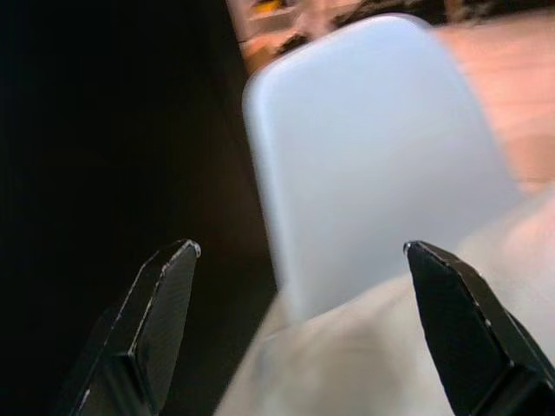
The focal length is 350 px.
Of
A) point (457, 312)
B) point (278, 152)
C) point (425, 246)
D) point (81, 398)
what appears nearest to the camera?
point (81, 398)

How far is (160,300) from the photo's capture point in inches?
3.10

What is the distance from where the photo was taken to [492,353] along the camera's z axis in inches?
2.73

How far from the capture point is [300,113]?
1.200ft

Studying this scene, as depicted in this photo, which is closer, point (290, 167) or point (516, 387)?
point (516, 387)

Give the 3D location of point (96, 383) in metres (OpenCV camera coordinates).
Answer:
(-0.032, 0.031, 0.062)

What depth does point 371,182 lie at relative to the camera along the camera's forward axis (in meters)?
0.389

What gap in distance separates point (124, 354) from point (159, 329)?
13 mm

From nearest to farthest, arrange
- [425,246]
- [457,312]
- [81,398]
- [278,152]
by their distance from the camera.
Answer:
[81,398] → [457,312] → [425,246] → [278,152]

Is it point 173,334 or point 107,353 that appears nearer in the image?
point 107,353

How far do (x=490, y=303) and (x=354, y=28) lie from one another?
1.231 ft

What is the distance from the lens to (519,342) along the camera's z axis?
0.069 meters

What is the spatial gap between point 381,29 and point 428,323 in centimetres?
37.3

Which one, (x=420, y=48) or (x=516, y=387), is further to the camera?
(x=420, y=48)

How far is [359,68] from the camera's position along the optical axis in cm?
37.8

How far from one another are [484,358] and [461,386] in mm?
12

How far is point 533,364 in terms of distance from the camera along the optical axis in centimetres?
6.5

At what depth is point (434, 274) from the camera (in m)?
0.095

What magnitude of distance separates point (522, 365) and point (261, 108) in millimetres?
342

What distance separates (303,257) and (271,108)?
16.0cm

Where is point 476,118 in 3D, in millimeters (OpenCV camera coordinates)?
(235, -108, 419)

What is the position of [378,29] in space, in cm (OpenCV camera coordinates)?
(10.8, -19.6, 38.3)

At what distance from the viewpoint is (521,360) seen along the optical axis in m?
0.065
